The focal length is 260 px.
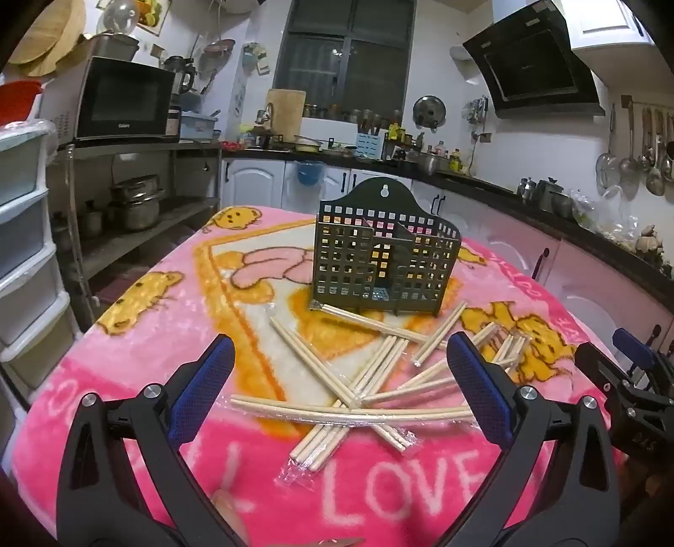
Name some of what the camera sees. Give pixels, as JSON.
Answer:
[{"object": "dark green perforated utensil holder", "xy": [381, 253]}, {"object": "microwave", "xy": [122, 101]}]

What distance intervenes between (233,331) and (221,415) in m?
0.105

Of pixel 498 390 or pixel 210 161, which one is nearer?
pixel 498 390

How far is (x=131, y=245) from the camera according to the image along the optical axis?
73.0cm

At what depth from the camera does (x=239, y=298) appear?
310 millimetres

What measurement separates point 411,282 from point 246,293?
210mm

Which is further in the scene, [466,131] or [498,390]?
[466,131]

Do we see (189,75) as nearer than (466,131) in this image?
Yes

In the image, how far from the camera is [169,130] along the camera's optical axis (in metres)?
0.838

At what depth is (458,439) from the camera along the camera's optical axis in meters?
0.159

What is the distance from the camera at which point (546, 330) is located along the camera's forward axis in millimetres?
315

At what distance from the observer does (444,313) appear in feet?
1.113

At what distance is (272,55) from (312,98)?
1.832 ft

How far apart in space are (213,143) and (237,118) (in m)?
0.629

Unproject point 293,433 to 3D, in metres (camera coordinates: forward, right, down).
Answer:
(0.159, -0.031, 0.120)

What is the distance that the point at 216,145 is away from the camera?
1328 mm

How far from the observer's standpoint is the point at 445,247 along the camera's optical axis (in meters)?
0.296

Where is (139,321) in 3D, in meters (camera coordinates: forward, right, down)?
(0.228, -0.223, 0.061)
